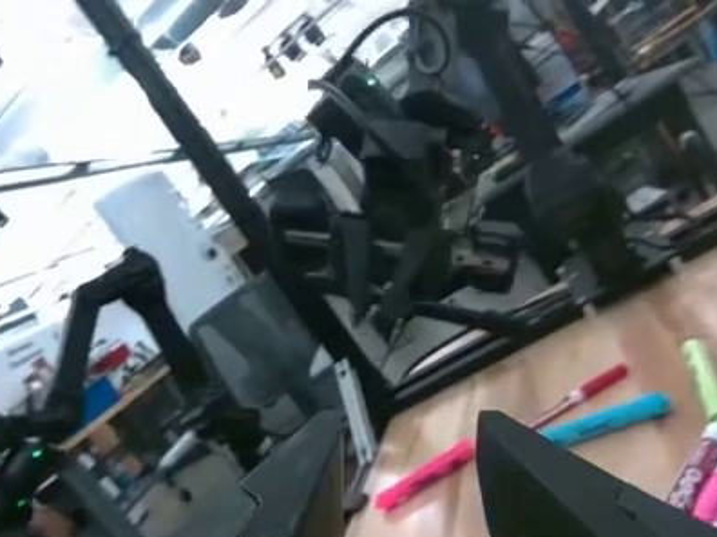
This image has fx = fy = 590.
> Should a planner that only sees the right half of the picture be able to grasp the green marker at (710, 391)? Format: JSON
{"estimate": "yes"}
> From the camera's view, which side of the gripper, left or right, is opposite the side the green marker at (710, 391) is on? Format: JSON
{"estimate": "left"}
> Turn this picture through a full turn: is the pink marker at (710, 503) then on the left or right of it? Format: JSON
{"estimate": "right"}
